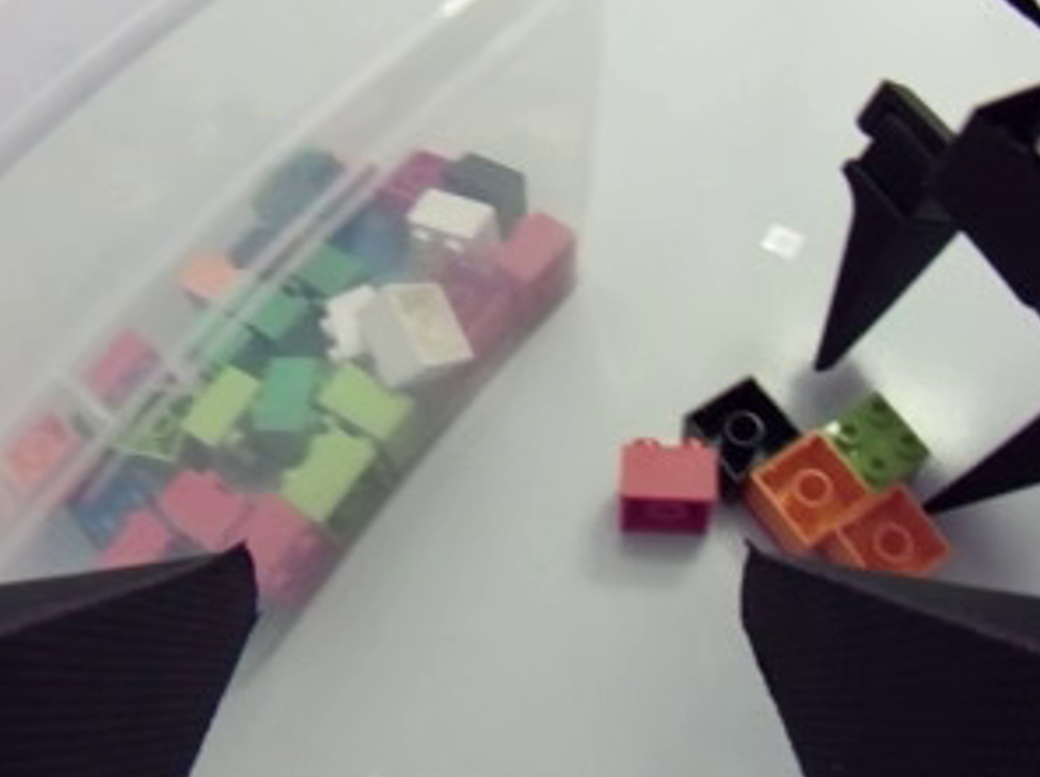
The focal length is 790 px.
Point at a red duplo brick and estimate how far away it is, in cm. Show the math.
Pixel: (663, 470)
Edges: (621, 484), (716, 484)
Span in pixels = 716 - 621 = 95 px
Physical span ≈ 3.1 cm
Depth = focal length * physical span / span in pixels = 790 * 3.1 / 95 = 25.8 cm
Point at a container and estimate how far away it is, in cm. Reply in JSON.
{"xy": [159, 271], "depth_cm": 13.0}
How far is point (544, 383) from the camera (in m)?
0.314
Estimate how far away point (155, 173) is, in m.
0.301
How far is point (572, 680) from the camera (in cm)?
24.9
